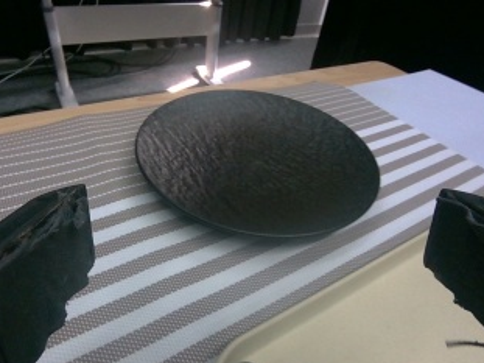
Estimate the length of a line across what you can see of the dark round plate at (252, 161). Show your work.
Physical size: about 20.0 cm
Edge pixels: (135, 144), (378, 182)
Size in the image = sqrt((378 - 135)^2 + (182 - 144)^2) = 246 px
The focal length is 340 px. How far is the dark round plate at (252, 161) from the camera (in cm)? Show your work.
Depth = focal length * physical size / size in the image = 340 * 20.0 / 246 = 27.6 cm
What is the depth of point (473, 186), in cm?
32.8
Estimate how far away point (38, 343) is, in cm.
6.7
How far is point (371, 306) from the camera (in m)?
0.209
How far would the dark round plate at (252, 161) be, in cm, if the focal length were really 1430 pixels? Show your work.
Depth = focal length * physical size / size in the image = 1430 * 20.0 / 246 = 116.3 cm
